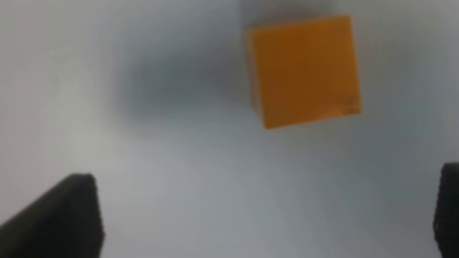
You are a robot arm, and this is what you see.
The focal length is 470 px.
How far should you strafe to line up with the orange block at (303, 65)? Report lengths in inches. 0.8 inches to the right.
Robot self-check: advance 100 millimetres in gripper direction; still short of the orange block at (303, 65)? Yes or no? No.
